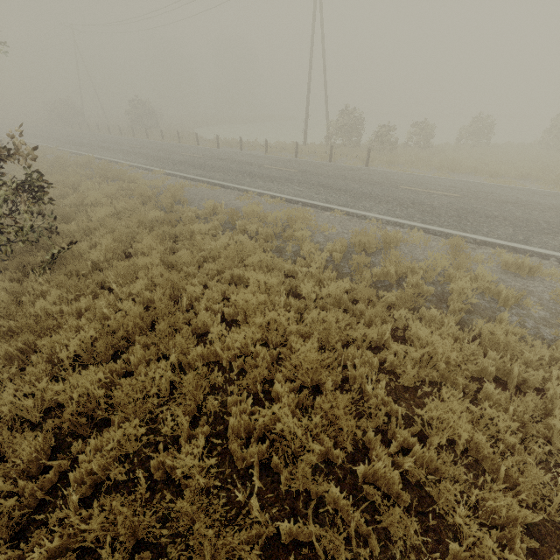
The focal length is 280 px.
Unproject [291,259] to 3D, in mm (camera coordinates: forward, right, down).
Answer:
(7262, 306, -533)

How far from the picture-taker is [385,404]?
3777 millimetres

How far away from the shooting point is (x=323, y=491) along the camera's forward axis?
295 cm

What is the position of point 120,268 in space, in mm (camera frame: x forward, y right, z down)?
(6035, -3442, -255)

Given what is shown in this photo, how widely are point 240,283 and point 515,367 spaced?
507 cm

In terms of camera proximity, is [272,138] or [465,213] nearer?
[465,213]

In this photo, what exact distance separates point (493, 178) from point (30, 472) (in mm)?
18970

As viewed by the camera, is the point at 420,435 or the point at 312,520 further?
the point at 420,435

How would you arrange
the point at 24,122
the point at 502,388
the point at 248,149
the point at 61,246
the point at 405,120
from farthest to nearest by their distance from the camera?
the point at 405,120 → the point at 24,122 → the point at 248,149 → the point at 61,246 → the point at 502,388

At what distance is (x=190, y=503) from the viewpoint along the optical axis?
2.70m

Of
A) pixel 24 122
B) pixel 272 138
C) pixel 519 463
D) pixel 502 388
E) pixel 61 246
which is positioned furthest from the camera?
pixel 24 122

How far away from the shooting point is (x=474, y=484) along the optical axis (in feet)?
10.2

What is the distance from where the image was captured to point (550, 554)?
2.62m

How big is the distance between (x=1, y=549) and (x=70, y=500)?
0.50m

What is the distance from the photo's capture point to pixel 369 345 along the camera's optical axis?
184 inches

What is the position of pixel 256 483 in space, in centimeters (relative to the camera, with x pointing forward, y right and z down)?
(311, -26, 226)

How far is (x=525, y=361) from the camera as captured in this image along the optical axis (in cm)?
429

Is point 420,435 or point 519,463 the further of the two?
point 420,435

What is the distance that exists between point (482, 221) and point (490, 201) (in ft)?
7.42

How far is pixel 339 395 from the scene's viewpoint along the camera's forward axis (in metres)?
3.42

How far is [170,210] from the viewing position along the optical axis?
10.3 metres
